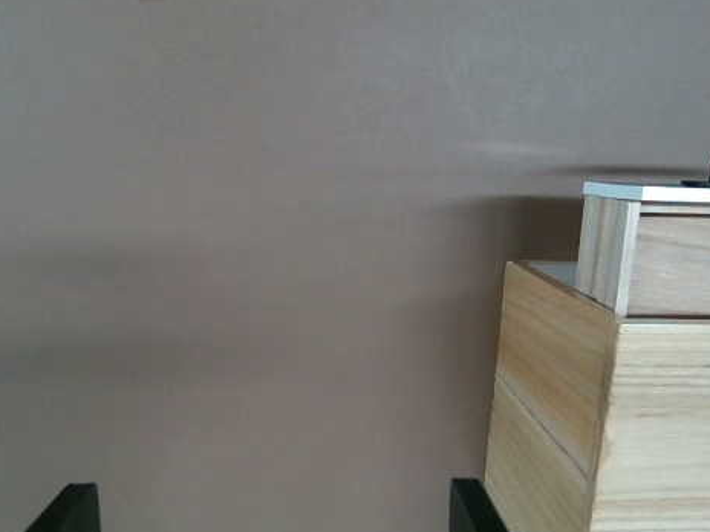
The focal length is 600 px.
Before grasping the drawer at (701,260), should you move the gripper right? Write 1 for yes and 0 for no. 1
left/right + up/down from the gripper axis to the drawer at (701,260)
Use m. It's 0.306 meters right and 0.043 meters up in the gripper's frame.
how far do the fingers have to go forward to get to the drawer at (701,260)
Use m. 0.292 meters ahead.
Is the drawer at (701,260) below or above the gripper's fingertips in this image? In the image, the drawer at (701,260) is above the gripper's fingertips.
